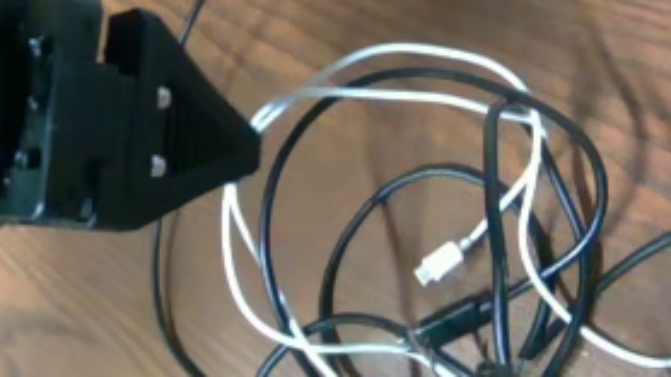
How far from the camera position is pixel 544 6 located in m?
0.39

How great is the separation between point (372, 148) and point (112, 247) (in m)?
0.17

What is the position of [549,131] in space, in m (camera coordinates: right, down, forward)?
(0.094, -0.026, 0.373)

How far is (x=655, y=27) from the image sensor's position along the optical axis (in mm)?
364

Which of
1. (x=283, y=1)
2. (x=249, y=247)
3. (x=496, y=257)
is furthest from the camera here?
(x=283, y=1)

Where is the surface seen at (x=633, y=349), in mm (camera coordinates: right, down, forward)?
(118, 64, 339)

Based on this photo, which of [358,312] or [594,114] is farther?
[358,312]

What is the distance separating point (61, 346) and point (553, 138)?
306 millimetres

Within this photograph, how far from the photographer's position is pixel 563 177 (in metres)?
0.37

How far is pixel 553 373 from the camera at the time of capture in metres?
0.35

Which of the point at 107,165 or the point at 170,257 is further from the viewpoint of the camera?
the point at 170,257

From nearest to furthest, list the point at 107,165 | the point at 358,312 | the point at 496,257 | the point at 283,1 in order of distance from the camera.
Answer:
the point at 107,165 → the point at 496,257 → the point at 358,312 → the point at 283,1

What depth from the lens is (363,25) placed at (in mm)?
427

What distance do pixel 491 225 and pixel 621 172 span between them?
0.06 metres

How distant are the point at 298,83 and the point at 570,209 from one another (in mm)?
159

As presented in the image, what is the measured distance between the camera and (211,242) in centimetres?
43.7

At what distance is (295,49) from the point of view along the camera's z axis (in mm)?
442

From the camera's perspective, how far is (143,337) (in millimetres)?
441

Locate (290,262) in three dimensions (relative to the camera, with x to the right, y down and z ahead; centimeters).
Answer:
(-2.5, 3.8, 41.3)

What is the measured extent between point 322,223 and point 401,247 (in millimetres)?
45

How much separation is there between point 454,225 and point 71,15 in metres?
0.23

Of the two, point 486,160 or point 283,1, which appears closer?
point 486,160

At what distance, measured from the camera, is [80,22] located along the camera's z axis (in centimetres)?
20.3
